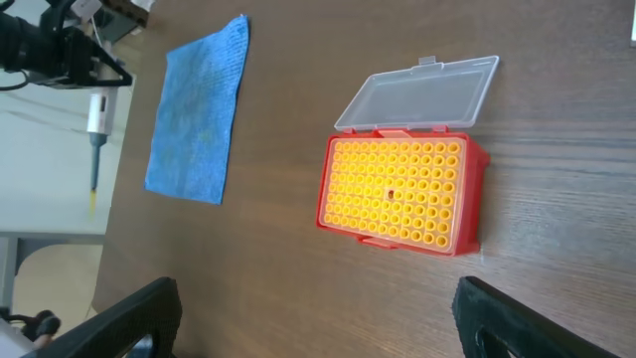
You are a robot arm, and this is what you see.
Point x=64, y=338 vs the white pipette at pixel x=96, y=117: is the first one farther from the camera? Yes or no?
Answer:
No.
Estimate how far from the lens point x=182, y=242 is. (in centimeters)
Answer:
56.1 centimeters.
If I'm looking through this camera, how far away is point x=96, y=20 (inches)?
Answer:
47.3 inches.
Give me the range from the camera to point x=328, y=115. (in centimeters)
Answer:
38.1 centimeters.
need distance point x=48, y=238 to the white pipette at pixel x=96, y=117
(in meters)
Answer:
1.409 meters.
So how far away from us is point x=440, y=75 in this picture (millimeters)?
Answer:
290 millimeters.
